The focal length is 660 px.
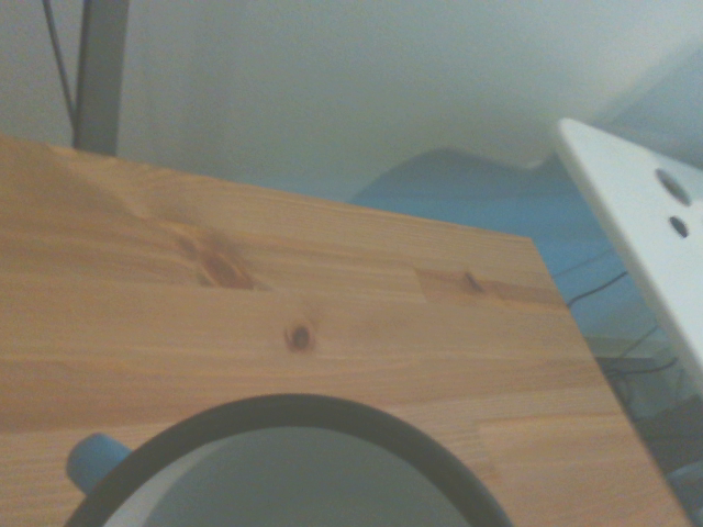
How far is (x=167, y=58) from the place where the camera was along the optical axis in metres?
0.714

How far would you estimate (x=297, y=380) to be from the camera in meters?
0.394

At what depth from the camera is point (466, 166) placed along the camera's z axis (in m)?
1.059

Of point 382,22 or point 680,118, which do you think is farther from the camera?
point 680,118

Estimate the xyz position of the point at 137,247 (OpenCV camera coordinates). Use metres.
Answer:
(-0.119, -0.009, 0.373)

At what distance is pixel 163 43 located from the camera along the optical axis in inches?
27.38

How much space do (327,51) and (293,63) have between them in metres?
0.042

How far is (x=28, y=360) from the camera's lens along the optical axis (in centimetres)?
30.8

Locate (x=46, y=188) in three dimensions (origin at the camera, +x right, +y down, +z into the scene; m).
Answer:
(-0.162, -0.040, 0.358)

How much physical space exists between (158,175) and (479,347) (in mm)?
272

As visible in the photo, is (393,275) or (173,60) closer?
(393,275)

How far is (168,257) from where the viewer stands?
1.257 feet

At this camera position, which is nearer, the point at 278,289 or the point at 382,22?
the point at 278,289

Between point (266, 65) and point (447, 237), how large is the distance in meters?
0.326

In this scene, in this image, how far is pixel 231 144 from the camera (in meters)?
0.856

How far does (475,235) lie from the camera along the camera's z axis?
24.31 inches

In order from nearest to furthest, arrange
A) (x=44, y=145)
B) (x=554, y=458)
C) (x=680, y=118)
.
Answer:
(x=44, y=145) < (x=554, y=458) < (x=680, y=118)

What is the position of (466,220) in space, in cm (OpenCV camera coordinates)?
(20.6, -7.8, 119.8)

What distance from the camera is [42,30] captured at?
61.1 centimetres

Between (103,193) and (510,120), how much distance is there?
2.436 feet

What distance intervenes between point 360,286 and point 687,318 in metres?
0.459

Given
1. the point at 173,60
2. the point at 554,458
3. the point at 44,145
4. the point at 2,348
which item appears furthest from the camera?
the point at 173,60

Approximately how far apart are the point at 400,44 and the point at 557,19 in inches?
8.34
